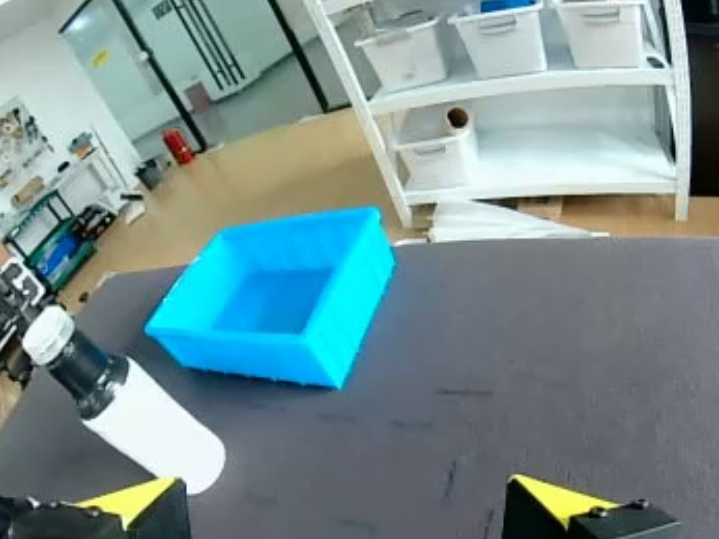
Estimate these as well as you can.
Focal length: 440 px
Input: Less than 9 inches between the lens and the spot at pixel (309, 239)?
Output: no
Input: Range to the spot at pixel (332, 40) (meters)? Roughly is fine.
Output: ~1.37 meters
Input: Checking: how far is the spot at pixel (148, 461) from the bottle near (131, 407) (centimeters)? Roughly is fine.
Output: ~6 centimeters
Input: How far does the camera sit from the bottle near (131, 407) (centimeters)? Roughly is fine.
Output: ~27 centimeters
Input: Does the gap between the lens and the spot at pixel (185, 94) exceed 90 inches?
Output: yes
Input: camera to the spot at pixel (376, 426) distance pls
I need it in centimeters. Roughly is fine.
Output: ~32 centimeters
